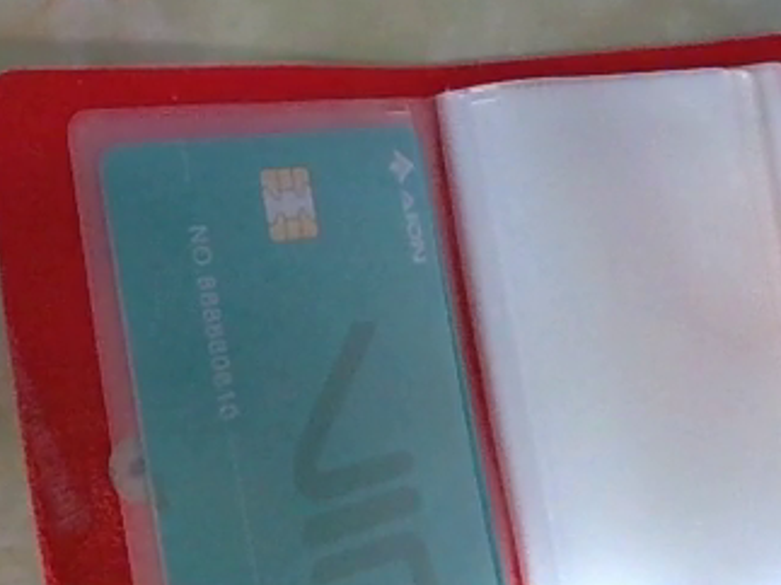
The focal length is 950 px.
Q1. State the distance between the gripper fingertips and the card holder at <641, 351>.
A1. About 3.3 in from the card holder at <641, 351>.

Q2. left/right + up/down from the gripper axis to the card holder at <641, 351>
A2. Go 1.7 in to the right and 1.2 in down.

